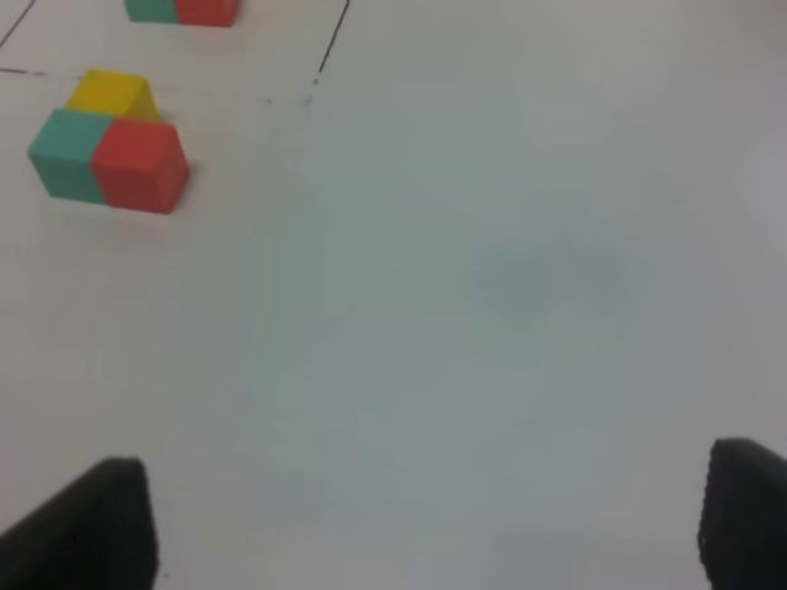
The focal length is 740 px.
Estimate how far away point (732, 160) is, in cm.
48.4
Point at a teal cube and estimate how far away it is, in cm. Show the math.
Pixel: (67, 141)
Edges: (65, 198), (71, 111)
Apparent size = sqrt((71 - 65)**2 + (198 - 111)**2) = 87 px
Physical size ~ 5.2 cm
Depth = focal length * physical size / apparent size = 740 * 5.2 / 87 = 44.2 cm
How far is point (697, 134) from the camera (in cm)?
49.8
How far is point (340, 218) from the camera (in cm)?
45.3
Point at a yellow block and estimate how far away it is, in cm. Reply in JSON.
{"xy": [105, 92], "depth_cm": 46.3}
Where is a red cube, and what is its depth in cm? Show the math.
Pixel: (138, 162)
Edges: (92, 158), (188, 172)
Apparent size = sqrt((188 - 92)**2 + (172 - 158)**2) = 97 px
Physical size ~ 5.8 cm
Depth = focal length * physical size / apparent size = 740 * 5.8 / 97 = 44.2 cm
